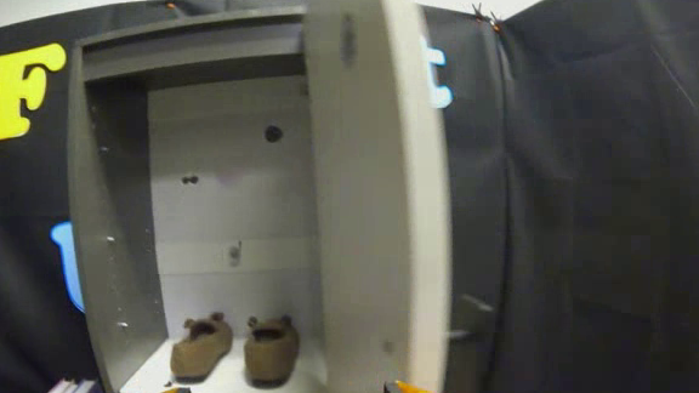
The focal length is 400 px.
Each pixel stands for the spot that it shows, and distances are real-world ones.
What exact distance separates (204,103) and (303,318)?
0.530m

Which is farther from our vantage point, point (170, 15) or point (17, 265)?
point (170, 15)

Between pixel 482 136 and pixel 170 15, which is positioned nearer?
pixel 170 15

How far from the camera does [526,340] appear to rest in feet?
3.824

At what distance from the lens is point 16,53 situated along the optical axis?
2.611ft

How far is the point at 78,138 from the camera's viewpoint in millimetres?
458

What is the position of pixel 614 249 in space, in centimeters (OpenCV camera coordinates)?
(69.9, 13.8, 86.3)

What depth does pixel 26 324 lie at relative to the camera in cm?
76.7

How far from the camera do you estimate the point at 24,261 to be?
79.1cm

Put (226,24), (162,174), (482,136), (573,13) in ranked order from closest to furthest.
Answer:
1. (226,24)
2. (162,174)
3. (573,13)
4. (482,136)

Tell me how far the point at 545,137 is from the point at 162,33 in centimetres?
111.5

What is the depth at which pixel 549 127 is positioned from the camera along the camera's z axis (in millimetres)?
1134

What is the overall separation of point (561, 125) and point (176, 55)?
1063 mm

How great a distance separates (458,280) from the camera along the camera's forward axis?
1.231 m

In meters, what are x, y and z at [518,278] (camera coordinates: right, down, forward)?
(0.575, 0.300, 1.226)

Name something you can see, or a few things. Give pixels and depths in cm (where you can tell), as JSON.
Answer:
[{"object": "shoe cabinet door", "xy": [379, 231]}, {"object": "bottom shelf", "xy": [221, 388], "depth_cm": 51.7}]

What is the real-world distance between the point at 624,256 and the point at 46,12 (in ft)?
6.068

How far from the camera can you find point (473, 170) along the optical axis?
4.126ft
